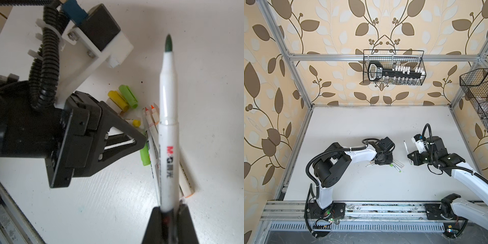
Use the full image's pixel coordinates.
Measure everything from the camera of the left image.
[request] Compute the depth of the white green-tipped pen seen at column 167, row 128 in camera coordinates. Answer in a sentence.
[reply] I'd estimate 0.077 metres.
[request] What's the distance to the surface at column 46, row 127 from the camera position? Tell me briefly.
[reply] Estimated at 0.163 metres.
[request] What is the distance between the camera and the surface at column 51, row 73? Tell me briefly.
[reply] About 0.139 metres from the camera.
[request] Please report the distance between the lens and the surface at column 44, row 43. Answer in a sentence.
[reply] I'd say 0.146 metres.
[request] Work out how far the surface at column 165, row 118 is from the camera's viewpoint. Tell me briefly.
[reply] 0.077 metres, roughly.
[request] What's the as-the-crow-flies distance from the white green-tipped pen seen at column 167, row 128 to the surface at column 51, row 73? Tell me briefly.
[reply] 0.098 metres
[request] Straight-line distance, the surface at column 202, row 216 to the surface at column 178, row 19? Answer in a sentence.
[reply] I get 0.258 metres.
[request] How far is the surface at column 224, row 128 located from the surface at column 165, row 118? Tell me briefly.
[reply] Approximately 0.142 metres.
